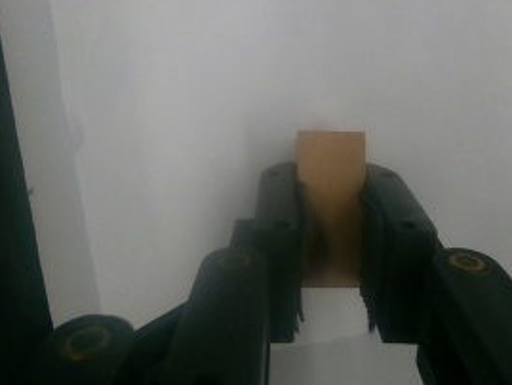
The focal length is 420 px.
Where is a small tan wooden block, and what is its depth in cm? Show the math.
Location: (330, 157)
Edge pixels: (331, 132), (331, 286)
Apparent size = 286 - 132 = 154 px
True size: about 3.4 cm
Depth = focal length * true size / apparent size = 420 * 3.4 / 154 = 9.3 cm
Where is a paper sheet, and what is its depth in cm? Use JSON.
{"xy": [423, 52], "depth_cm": 11.4}
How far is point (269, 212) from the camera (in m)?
0.079
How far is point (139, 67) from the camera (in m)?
0.109
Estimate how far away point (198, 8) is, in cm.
11.0
